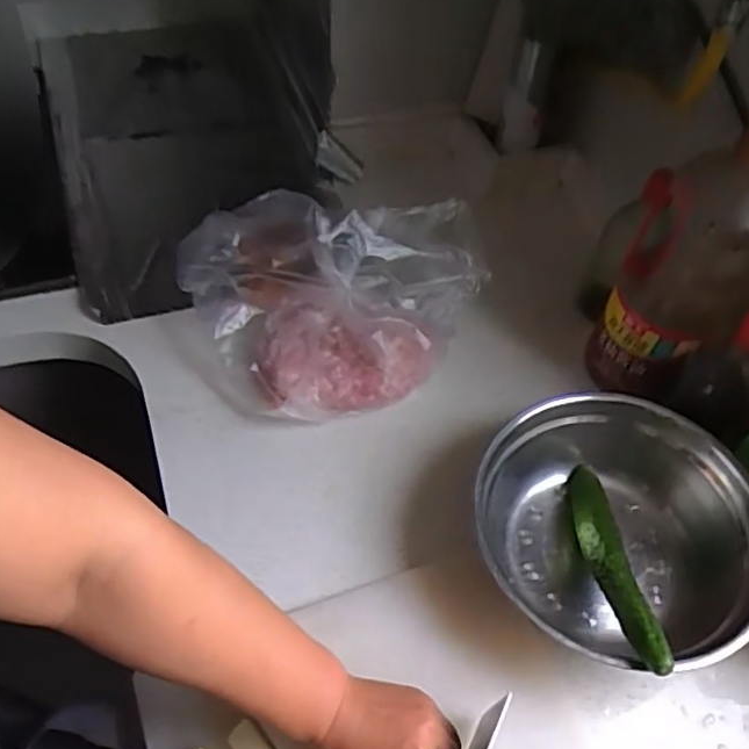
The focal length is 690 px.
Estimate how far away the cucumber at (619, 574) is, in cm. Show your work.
Opposite edges: (571, 471), (659, 676)
Real size ~ 19.7 cm
Size in pixels = sqrt((659 - 571)**2 + (676 - 471)**2) = 223 px
Distance from the camera = focal length * real size / size in pixels = 690 * 19.7 / 223 = 61.0 cm
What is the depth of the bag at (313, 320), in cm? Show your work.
Opposite edges: (177, 281), (483, 281)
Real size ~ 33.1 cm
Size in pixels = 483 - 177 = 306 px
Distance from the camera = focal length * real size / size in pixels = 690 * 33.1 / 306 = 74.6 cm
